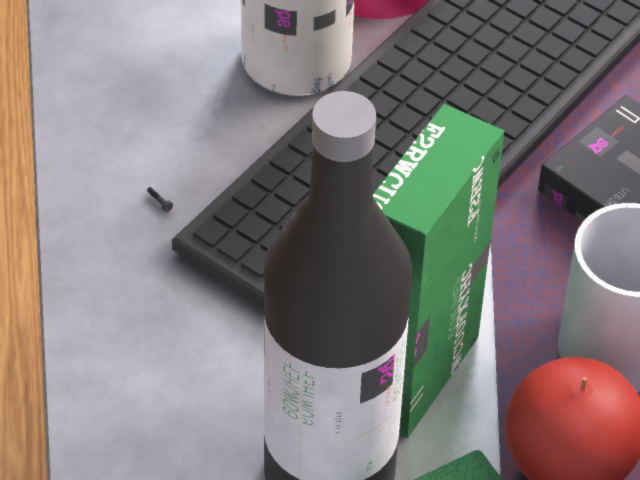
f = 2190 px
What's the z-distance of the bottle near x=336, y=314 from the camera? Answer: I'd say 1.09 metres.
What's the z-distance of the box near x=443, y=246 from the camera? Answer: I'd say 1.17 metres.
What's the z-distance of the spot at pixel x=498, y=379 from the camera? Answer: I'd say 1.31 metres.
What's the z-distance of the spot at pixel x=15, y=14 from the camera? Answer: I'd say 2.42 metres.
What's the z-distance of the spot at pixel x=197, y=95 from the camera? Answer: I'd say 1.45 metres.
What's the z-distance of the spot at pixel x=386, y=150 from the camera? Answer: I'd say 1.40 metres.
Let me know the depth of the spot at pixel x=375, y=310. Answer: It's roughly 1.10 metres from the lens.
